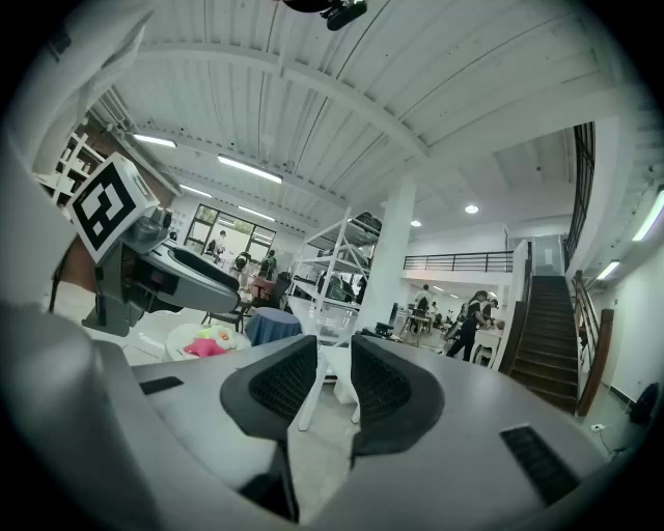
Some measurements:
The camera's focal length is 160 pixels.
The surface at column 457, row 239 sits 6.1 meters from the camera.
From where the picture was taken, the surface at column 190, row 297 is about 0.1 meters away.
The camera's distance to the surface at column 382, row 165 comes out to 2.0 meters.
